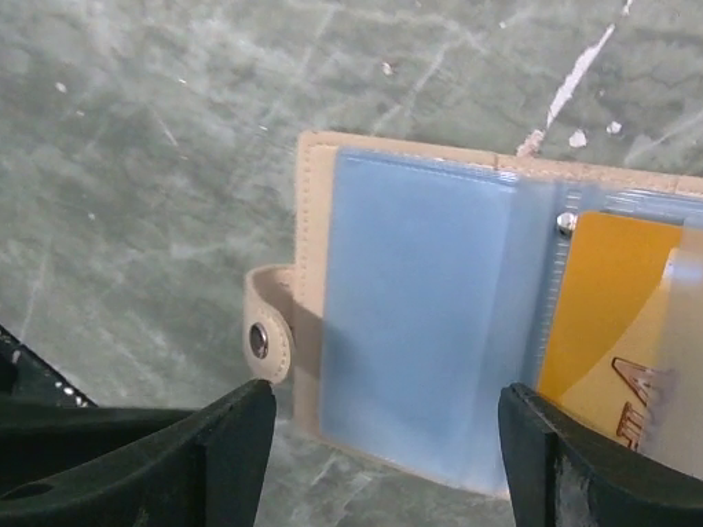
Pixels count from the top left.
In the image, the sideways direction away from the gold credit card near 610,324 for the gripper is left.
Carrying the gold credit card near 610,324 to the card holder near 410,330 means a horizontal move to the left in the frame.
